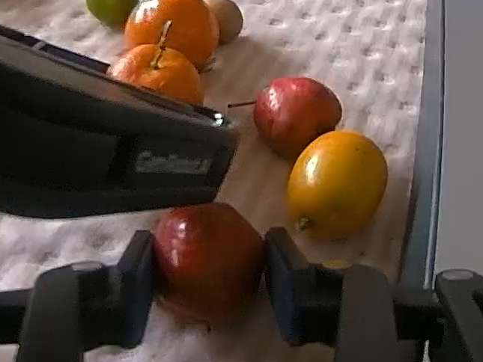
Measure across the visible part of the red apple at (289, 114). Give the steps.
Physical size ≈ 3.1 cm
Endpoints: (261, 138), (326, 86)
Size in the image = √((326 - 261)² + (138 - 86)²) = 83 px
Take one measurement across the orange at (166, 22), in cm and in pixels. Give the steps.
Physical size ≈ 3.8 cm
Endpoints: (131, 13), (218, 37)
Size in the image = √((218 - 131)² + (37 - 13)²) = 90 px
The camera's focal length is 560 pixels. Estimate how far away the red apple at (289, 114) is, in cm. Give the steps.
Depth = focal length × physical size / size in the image = 560 × 3.1 / 83 = 20.9 cm
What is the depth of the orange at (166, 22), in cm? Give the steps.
Depth = focal length × physical size / size in the image = 560 × 3.8 / 90 = 23.6 cm
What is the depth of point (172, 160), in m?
0.10
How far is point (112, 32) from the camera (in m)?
0.27
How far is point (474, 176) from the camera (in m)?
0.20
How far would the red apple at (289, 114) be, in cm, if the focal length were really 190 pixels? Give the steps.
Depth = focal length × physical size / size in the image = 190 × 3.1 / 83 = 7.1 cm
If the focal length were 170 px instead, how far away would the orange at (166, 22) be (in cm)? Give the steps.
Depth = focal length × physical size / size in the image = 170 × 3.8 / 90 = 7.2 cm
